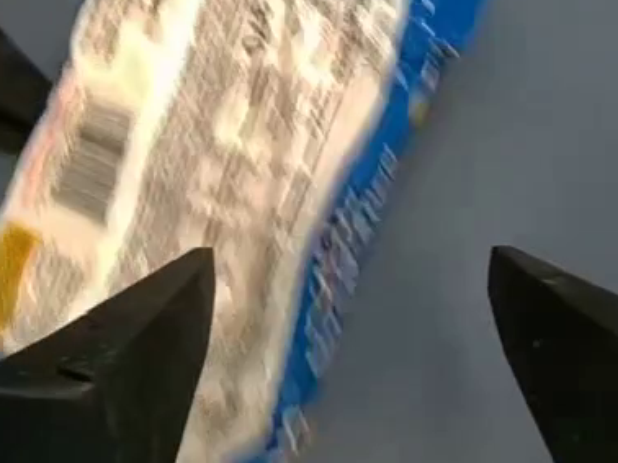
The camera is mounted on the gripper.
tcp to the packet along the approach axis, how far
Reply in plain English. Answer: It's 0.03 metres.
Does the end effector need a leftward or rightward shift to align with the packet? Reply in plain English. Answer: Left for the packet.
